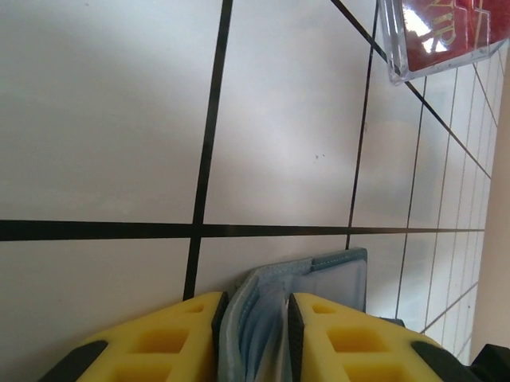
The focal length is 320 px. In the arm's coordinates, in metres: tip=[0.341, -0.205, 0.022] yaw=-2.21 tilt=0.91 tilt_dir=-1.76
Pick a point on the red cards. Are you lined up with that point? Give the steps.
Red cards: at (441, 27)
Spot straight below the gripper: (250, 304)
Gap right in the image ~ 0.132 m
Gap up in the image ~ 0.113 m
Image right, in the arm's axes = (cos(yaw), sin(yaw)) = (cos(-2.21), sin(-2.21)) = (-0.597, -0.803)
Image up, in the arm's axes = (-sin(yaw), cos(yaw)) = (0.803, -0.597)
Move = gap right * image right + gap up * image up = 0.132 * (-0.597, -0.803) + 0.113 * (0.803, -0.597) = (0.012, -0.173) m
Goal = tip + move = (0.341, -0.205) + (0.012, -0.173) = (0.353, -0.378) m
Distance to move = sqrt(0.012**2 + (-0.173)**2) = 0.173 m
Lined up (within 0.02 m)? 0.173 >= 0.02, so no
